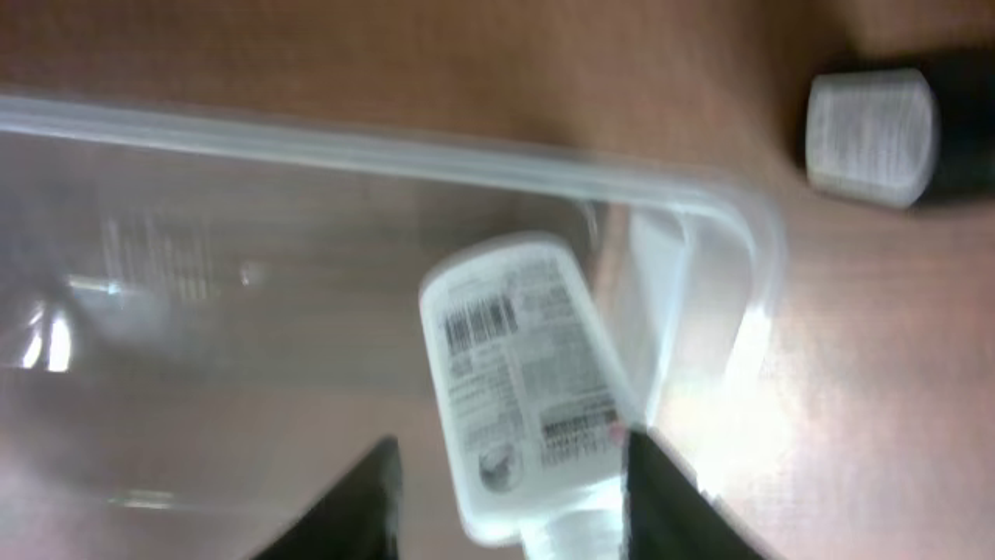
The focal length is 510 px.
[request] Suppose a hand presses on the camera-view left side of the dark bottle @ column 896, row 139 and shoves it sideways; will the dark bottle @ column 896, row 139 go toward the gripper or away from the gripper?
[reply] Away from the gripper
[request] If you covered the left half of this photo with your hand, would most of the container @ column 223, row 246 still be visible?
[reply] No
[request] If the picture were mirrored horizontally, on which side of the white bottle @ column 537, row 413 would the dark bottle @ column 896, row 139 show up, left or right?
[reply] Left
